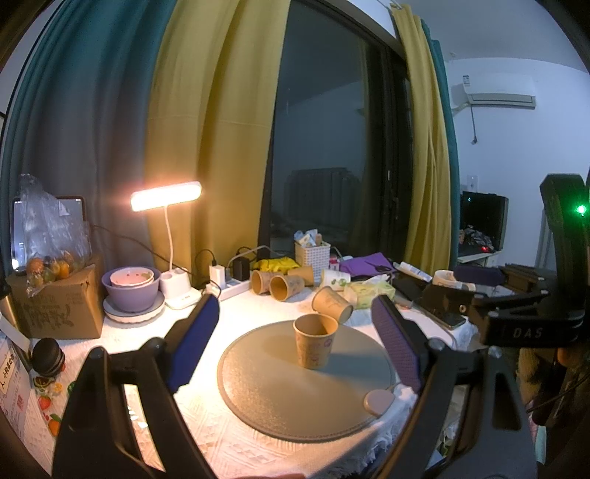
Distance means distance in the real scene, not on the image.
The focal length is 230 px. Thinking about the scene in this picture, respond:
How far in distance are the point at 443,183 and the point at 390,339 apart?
4.387 ft

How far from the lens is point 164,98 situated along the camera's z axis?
1.337ft

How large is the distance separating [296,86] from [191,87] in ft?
1.948

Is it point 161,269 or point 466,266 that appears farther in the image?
point 161,269

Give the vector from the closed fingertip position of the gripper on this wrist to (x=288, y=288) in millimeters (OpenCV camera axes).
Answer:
(-12, 99, 459)

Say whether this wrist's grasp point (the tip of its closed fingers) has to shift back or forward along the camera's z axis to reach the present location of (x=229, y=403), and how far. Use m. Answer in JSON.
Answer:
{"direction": "forward", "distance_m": 0.124}

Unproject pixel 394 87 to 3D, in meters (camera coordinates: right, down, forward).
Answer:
(0.630, -0.942, 1.074)

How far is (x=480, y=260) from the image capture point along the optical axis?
1.208m

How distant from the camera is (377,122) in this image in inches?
47.08

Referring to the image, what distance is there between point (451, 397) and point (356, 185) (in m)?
1.292

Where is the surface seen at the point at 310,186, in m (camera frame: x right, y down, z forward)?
(0.080, -0.237, 1.021)

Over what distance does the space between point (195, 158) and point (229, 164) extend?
0.331 ft

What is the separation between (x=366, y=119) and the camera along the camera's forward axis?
1.200m

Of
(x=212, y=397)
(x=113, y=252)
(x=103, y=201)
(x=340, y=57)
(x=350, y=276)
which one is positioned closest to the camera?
(x=212, y=397)

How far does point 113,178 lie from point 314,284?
2.223ft

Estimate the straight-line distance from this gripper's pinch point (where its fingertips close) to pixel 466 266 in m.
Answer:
0.184

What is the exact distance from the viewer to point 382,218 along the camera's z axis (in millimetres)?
1246

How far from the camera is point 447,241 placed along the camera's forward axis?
3.564 ft

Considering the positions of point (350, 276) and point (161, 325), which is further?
point (350, 276)

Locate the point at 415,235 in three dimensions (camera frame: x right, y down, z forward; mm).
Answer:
(696, -18, 1160)

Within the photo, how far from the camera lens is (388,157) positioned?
1.173 metres

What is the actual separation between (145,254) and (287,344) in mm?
434

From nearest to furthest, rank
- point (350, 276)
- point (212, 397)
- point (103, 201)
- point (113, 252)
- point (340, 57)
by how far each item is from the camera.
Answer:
point (212, 397) < point (103, 201) < point (113, 252) < point (350, 276) < point (340, 57)

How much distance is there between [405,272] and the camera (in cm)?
68.6

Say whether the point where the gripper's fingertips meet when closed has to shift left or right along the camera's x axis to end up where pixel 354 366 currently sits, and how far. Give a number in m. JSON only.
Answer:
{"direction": "right", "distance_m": 0.108}

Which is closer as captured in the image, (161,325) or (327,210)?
(161,325)

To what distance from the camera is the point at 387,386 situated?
0.946 feet
